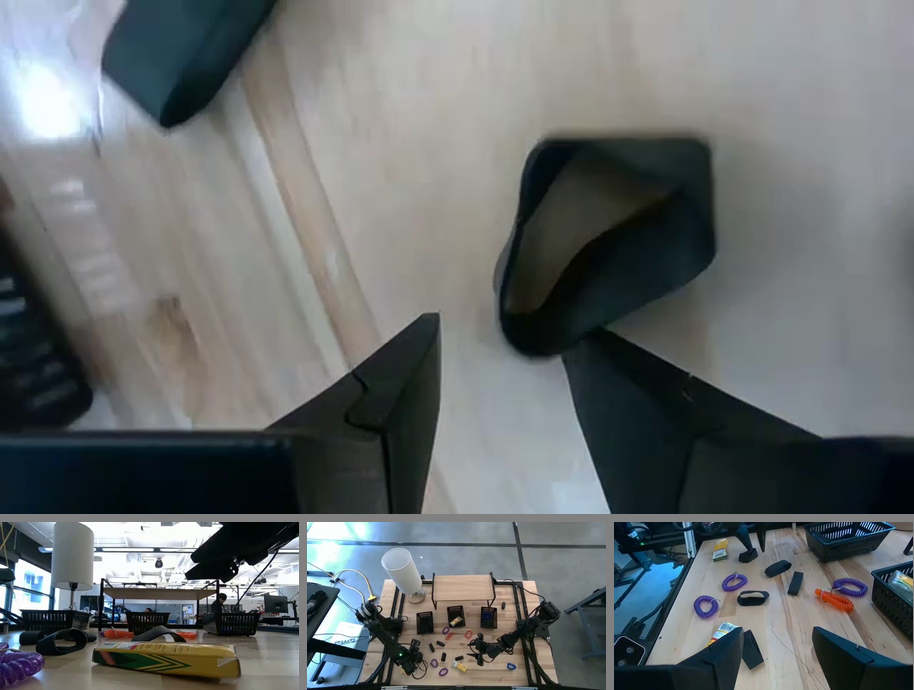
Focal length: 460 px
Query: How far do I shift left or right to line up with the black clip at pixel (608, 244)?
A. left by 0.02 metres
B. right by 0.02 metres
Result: B. right by 0.02 metres
